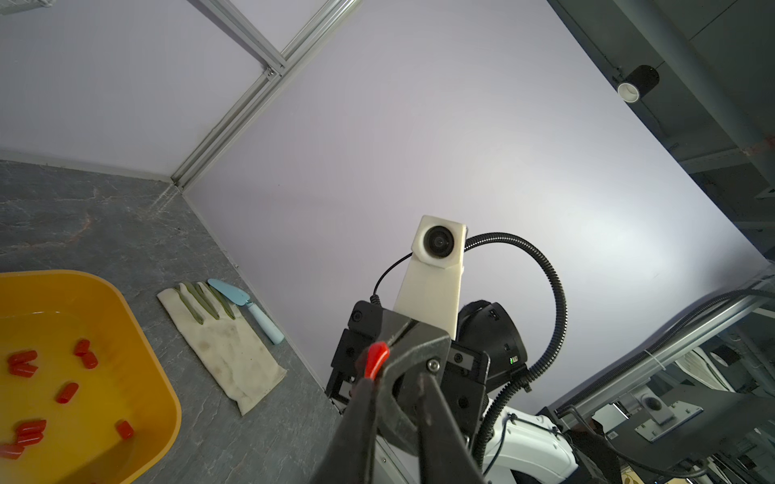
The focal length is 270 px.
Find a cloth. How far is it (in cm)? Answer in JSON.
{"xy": [230, 348], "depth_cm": 51.0}
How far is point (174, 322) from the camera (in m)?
0.46
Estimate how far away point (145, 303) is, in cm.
44.9
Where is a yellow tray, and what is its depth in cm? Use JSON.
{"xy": [130, 378], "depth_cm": 34.7}
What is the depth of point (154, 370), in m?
0.34
